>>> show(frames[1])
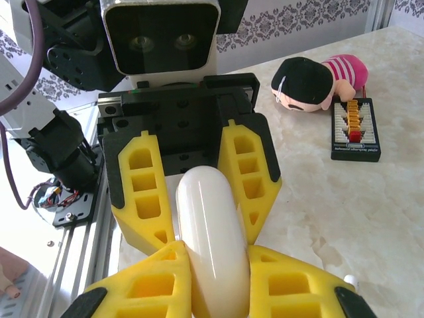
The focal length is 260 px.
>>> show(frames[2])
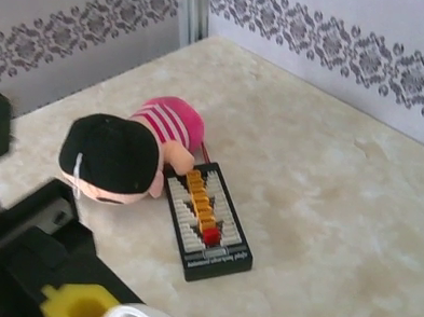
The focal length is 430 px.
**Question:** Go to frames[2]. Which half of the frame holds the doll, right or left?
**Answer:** left

